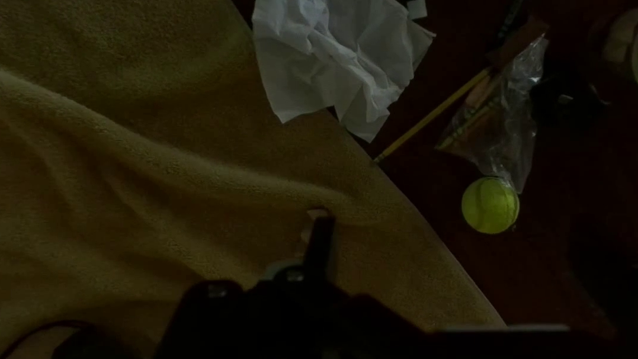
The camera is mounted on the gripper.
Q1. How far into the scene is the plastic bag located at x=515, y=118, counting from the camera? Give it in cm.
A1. Its depth is about 43.1 cm.

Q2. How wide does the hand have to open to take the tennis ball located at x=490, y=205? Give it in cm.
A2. 6.2 cm or so.

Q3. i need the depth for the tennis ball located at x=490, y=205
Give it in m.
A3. The depth is 0.465 m.

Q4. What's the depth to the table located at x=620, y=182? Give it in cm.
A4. Roughly 54.4 cm.

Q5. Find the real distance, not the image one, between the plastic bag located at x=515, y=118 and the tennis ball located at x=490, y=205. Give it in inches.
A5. Looks like 3.8 in.

